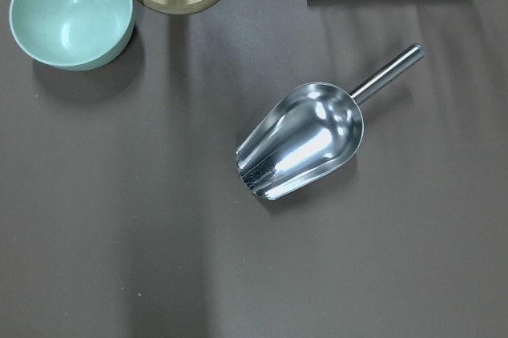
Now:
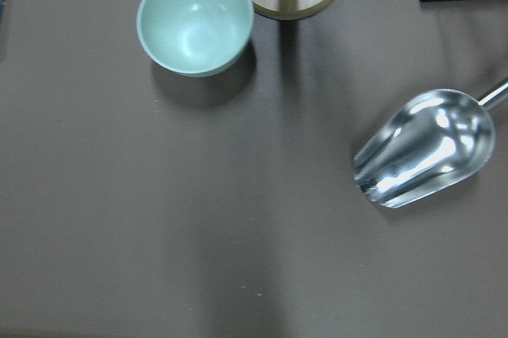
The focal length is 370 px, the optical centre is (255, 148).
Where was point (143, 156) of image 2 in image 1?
[21, 153]
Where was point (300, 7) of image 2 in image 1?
[189, 1]
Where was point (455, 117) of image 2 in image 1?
[332, 109]
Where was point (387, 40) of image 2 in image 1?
[274, 35]
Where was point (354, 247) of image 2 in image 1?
[238, 240]
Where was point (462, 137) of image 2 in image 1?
[338, 128]
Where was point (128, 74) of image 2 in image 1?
[8, 67]
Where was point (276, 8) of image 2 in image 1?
[165, 1]
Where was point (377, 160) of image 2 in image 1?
[259, 153]
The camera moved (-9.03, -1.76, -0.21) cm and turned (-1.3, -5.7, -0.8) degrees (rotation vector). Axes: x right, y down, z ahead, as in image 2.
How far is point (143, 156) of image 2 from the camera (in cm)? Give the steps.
Match in image 1: (21, 153)
Lens distortion: small
Without the rotation = (21, 153) rotated by (1.3, 5.7, 0.8) degrees = (70, 142)
Disparity in x = 70 − 143 = -73 px
Pixels from centre = 70 − 255 = -185 px
Depth = (focal length × move right − pixels from centre × move ahead) ÷ disparity = (370 × (-9.03) − (-185) × (-0.21)) ÷ (-73) = (-3341.1 − 38.85) ÷ (-73) = -3379.95 ÷ (-73) = 46.3 cm
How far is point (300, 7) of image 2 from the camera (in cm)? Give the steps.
Match in image 1: (189, 1)
Lens distortion: small
Without the rotation = (189, 1) rotated by (1.3, 5.7, 0.8) degrees = (228, -8)
Disparity in x = 228 − 300 = -72 px
Pixels from centre = 228 − 255 = -27 px
Depth = (focal length × move right − pixels from centre × move ahead) ÷ disparity = (370 × (-9.03) − (-27) × (-0.21)) ÷ (-72) = (-3341.1 − 5.67) ÷ (-72) = -3346.77 ÷ (-72) = 46.5 cm
